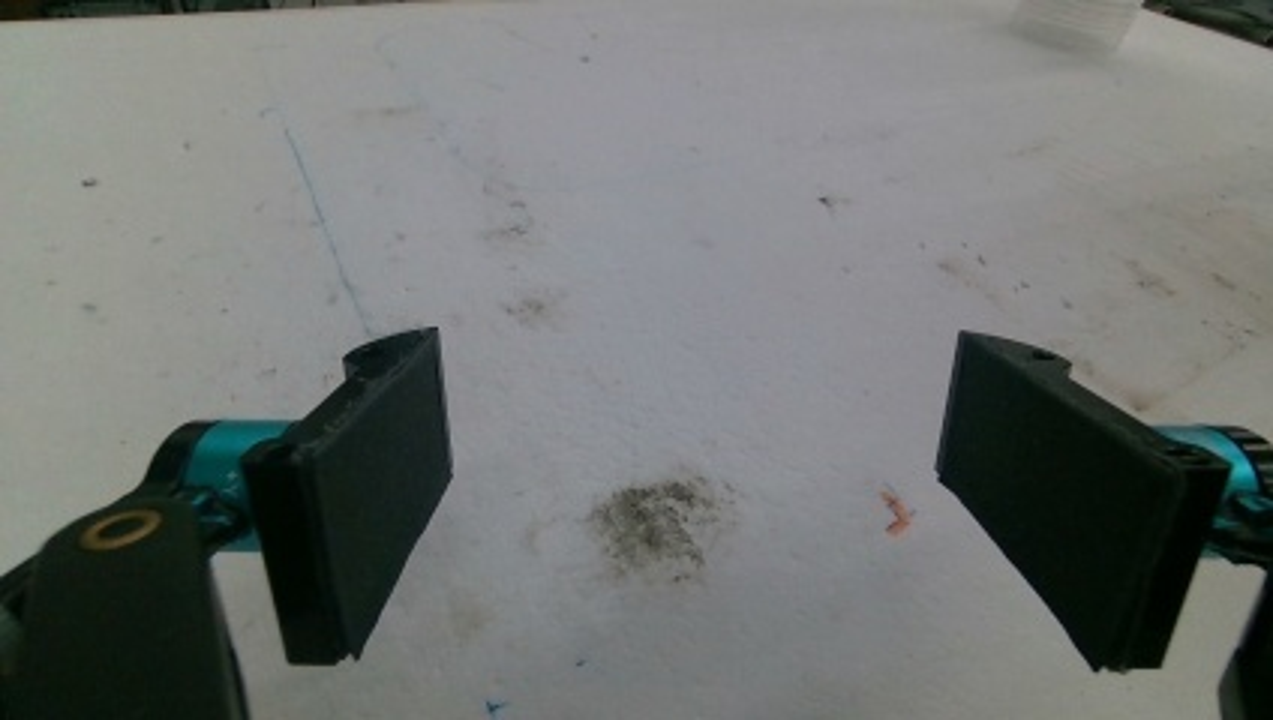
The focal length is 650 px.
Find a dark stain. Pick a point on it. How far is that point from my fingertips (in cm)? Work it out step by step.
Where the fingertips would meet: pixel (692, 403), depth: about 11.4 cm
Dark stain: pixel (656, 520), depth: about 14.1 cm
Forward = object depth - fingertip depth = 14.1 - 11.4 = 2.7 cm
Right of the fingertips: about -0.5 cm
Down from the fingertips: about 2.7 cm
Total distance = sqrt(forward^2 + right^2 + down^2) = sqrt(2.7^2 + (-0.5)^2 + 2.7^2) = 3.9 cm
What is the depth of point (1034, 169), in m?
0.290
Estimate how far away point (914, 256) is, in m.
0.227
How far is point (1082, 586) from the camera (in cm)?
7.5
